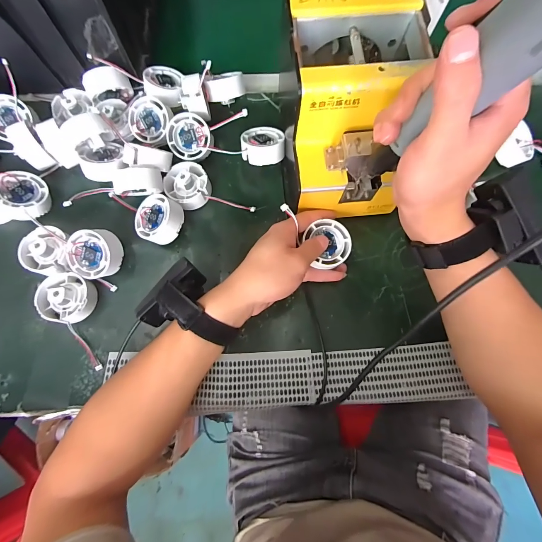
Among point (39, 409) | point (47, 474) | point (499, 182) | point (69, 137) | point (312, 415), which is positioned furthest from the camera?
point (312, 415)

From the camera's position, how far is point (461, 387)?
28.7 centimetres

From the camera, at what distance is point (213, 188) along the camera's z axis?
1.231 ft

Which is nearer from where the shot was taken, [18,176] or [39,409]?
[39,409]

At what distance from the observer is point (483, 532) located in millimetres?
423

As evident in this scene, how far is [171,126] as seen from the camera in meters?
0.365

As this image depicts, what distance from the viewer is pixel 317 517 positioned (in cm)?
34.0

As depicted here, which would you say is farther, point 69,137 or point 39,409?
point 69,137

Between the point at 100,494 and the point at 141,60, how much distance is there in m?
0.519

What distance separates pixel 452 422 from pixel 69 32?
2.512ft

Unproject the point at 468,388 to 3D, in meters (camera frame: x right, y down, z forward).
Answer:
(0.191, 0.114, 0.284)

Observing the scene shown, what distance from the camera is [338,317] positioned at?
13.33 inches

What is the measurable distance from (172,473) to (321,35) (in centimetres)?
118.4

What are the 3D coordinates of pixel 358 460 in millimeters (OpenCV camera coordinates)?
(134, 290, 449)

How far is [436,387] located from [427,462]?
0.810ft

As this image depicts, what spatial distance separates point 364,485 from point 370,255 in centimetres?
32.8

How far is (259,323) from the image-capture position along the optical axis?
13.09 inches

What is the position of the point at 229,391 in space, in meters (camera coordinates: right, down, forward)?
(-0.043, 0.127, 0.309)

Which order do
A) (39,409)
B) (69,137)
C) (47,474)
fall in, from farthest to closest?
(69,137) → (39,409) → (47,474)

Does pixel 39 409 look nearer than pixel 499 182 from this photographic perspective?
No

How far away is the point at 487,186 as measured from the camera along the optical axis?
0.222m

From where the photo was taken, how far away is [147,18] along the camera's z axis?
1.462ft

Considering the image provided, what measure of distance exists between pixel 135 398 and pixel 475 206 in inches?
12.37
